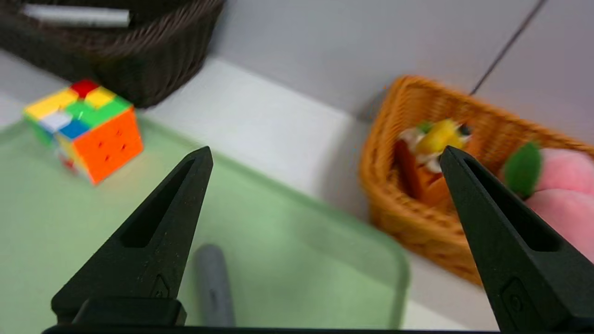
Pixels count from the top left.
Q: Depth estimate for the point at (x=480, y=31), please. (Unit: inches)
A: 11.4 inches
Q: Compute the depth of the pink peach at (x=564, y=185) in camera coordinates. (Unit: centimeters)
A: 24.0 centimeters
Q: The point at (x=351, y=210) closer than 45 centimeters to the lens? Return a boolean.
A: True
